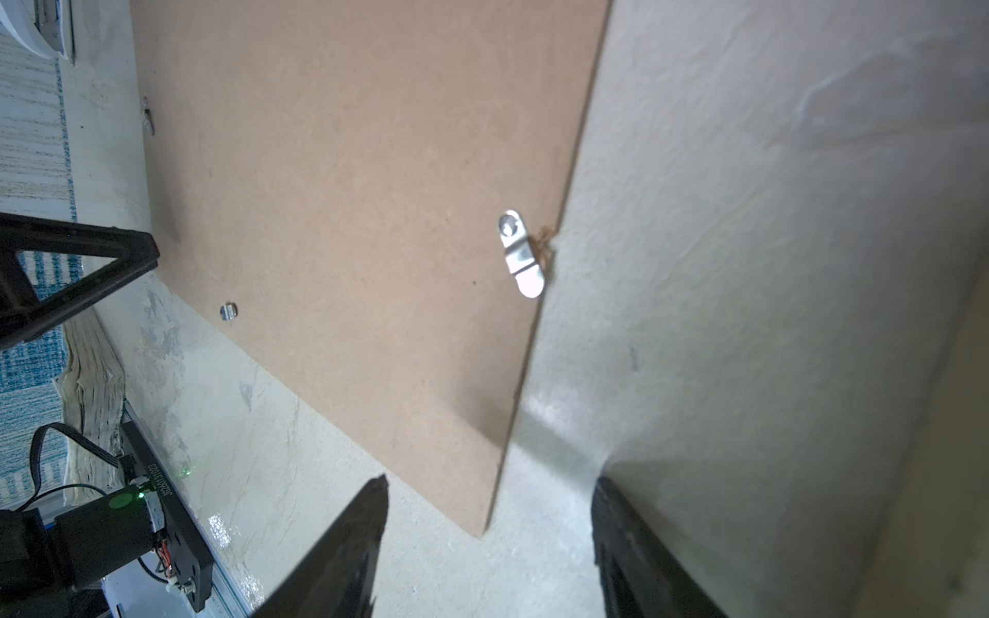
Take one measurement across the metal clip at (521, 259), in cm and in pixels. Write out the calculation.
Real size ≈ 2.4 cm
Opposite edges: (504, 213), (535, 297)
Size in pixels = √((535 - 504)² + (297 - 213)²) = 90 px
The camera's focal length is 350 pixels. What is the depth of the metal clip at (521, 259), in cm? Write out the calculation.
Depth = focal length · real size / size in pixels = 350 · 2.4 / 90 = 9.3 cm
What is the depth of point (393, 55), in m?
0.11
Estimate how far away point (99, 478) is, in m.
0.39
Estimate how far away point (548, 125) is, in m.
0.09
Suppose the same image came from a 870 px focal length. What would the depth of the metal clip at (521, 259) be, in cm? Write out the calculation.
Depth = focal length · real size / size in pixels = 870 · 2.4 / 90 = 23.2 cm
